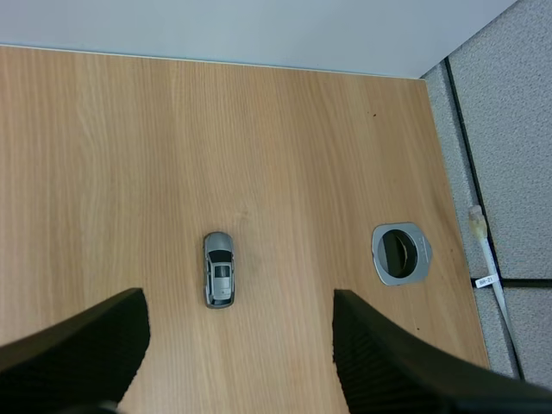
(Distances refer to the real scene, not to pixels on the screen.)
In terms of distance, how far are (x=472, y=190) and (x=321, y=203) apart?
19.3cm

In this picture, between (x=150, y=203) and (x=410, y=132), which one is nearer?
(x=150, y=203)

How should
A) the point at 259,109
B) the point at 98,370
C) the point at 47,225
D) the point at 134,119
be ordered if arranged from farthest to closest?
the point at 259,109 > the point at 134,119 > the point at 47,225 > the point at 98,370

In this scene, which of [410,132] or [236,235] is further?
[410,132]

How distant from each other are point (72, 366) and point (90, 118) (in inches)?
11.14

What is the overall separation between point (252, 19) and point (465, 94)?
0.27m

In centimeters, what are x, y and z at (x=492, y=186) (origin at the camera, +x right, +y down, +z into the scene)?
(24.4, -2.7, 37.7)

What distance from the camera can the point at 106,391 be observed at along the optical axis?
0.09 m

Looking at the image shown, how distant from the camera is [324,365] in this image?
32.9cm

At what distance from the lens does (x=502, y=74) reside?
350 mm

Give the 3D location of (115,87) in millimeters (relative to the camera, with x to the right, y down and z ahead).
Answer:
(-154, -116, 312)

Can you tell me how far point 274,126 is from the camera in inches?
14.19

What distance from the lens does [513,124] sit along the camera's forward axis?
347mm

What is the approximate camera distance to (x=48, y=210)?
0.28 metres

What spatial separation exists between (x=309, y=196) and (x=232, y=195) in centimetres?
8.3

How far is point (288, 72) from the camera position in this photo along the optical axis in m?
0.38

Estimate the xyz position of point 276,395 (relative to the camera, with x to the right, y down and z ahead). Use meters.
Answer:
(-0.002, 0.172, 0.309)

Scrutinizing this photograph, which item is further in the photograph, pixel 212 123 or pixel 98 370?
pixel 212 123

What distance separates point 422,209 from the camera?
0.41 meters

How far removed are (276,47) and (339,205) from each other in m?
0.18

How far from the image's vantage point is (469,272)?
412 mm

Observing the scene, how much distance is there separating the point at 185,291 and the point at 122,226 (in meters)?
0.08

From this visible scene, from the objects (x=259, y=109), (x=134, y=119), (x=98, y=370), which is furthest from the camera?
(x=259, y=109)
